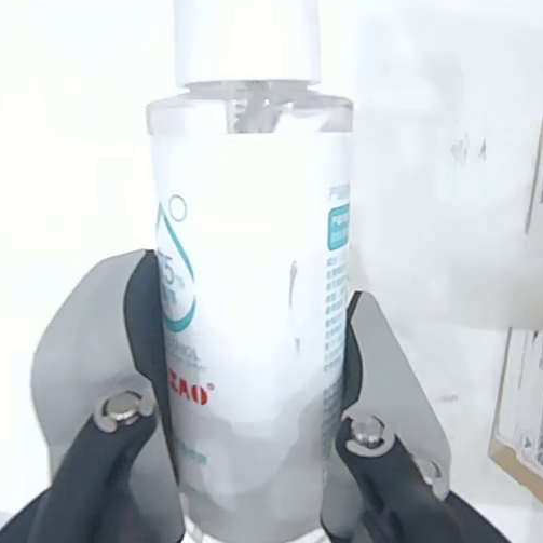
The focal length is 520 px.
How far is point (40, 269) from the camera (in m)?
0.355
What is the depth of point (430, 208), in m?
0.340
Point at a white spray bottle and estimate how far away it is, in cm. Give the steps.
Pixel: (249, 152)
Endpoints: (153, 166), (349, 166)
Size in pixels = 349 - 153 = 196 px
True size ~ 3.5 cm
Distance from the camera = focal length * true size / size in pixels = 520 * 3.5 / 196 = 9.3 cm
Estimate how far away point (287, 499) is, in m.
0.113
